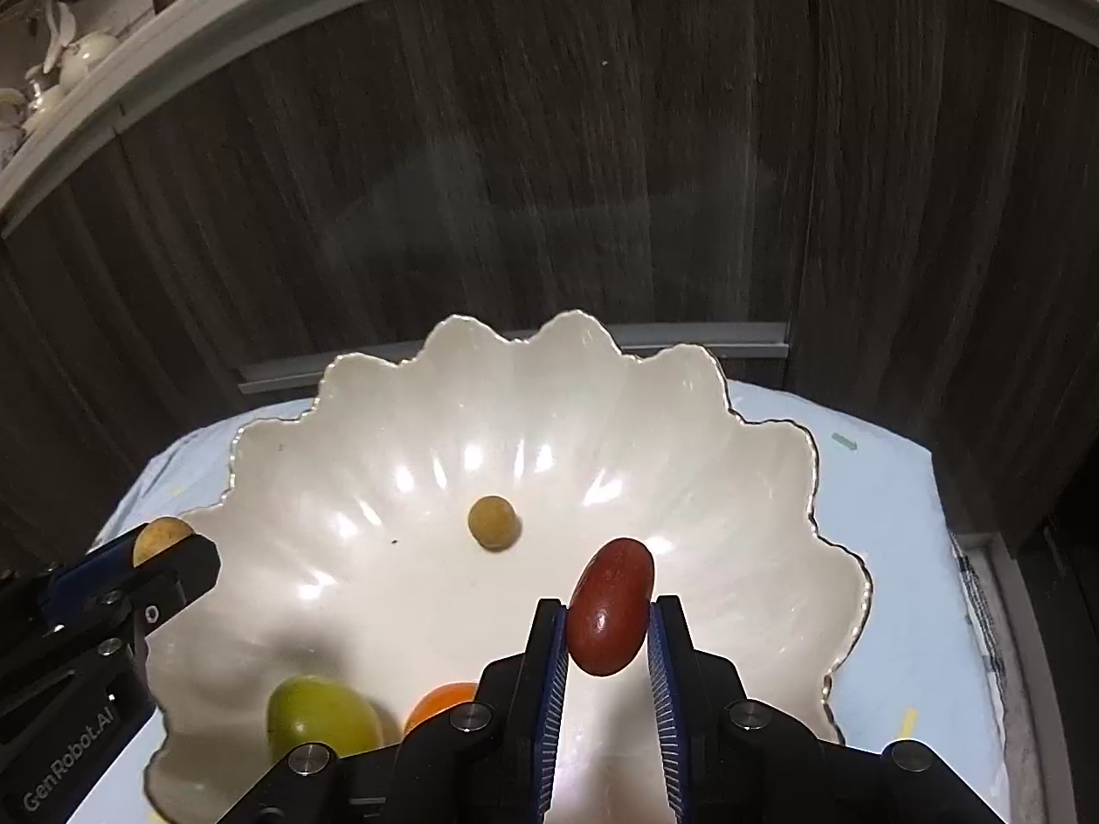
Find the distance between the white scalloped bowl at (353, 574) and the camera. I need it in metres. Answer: It's 0.243 m away.
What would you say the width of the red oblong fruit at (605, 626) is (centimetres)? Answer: 1.7 cm, roughly.
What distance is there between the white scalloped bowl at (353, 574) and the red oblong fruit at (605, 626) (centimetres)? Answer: The distance is about 18.4 cm.
